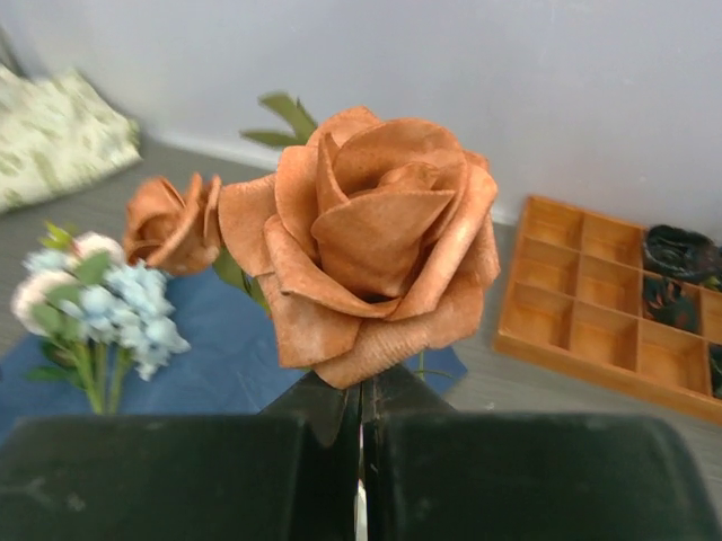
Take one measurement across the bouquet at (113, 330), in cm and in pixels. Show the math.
True size ≈ 20.7 cm
Opposite edges: (21, 282), (168, 359)
Size in the image = √((168 − 21)² + (359 − 282)²) = 166 px
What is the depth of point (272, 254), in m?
0.090
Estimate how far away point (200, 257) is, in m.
0.199
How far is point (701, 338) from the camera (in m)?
0.617
